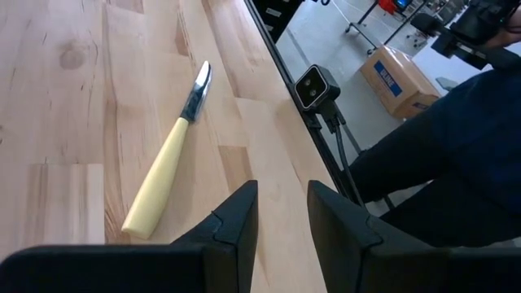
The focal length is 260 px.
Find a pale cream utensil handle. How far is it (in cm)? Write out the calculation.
Location: (145, 212)
Endpoints: (148, 172), (172, 183)
Size in pixels = √((172 - 148)² + (183 - 172)²) = 26 px
Actual size ≈ 1.8 cm
Distance = focal length × actual size / size in pixels = 260 × 1.8 / 26 = 18.0 cm
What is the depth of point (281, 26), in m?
0.74
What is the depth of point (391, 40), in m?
3.74
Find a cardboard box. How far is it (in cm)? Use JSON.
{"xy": [408, 94], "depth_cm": 235.5}
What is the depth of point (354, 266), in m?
0.06
